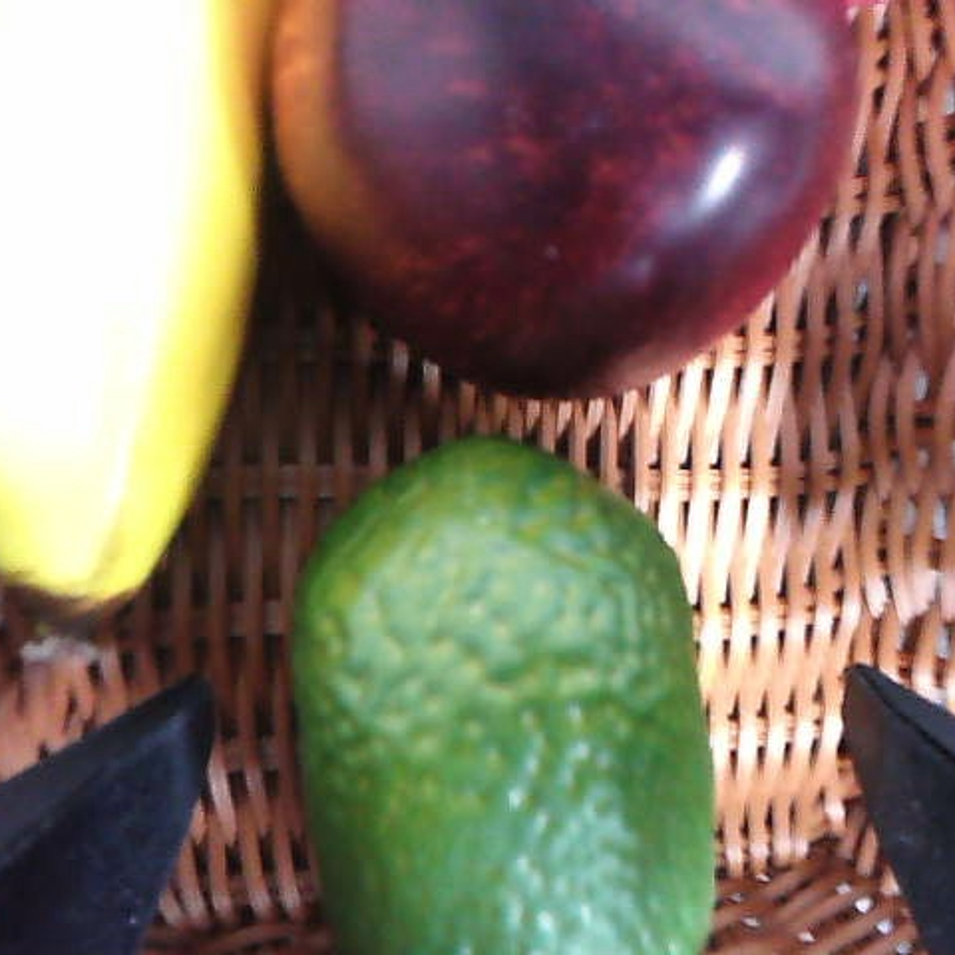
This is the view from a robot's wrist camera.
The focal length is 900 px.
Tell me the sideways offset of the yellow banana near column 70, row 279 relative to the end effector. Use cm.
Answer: Left by 5.1 centimetres
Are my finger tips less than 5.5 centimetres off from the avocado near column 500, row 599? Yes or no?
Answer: Yes
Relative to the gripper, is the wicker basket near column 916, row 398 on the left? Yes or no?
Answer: No
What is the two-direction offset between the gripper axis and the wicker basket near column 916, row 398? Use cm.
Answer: Right by 6.2 centimetres / up by 3.1 centimetres
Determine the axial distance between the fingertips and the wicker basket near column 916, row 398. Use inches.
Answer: Roughly 1.5 inches
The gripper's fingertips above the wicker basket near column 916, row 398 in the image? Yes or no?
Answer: No
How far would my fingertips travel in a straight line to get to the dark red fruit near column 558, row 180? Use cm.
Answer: Roughly 6.9 centimetres
